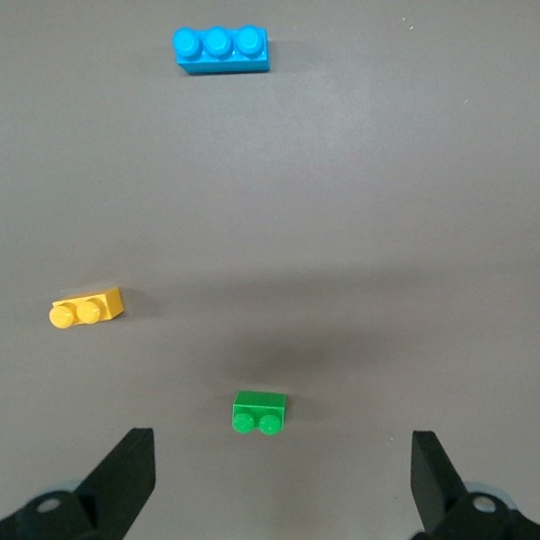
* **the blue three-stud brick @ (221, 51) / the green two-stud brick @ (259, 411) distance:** 0.403 meters
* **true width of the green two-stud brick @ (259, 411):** 0.064 meters
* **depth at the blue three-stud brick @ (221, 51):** 0.438 meters
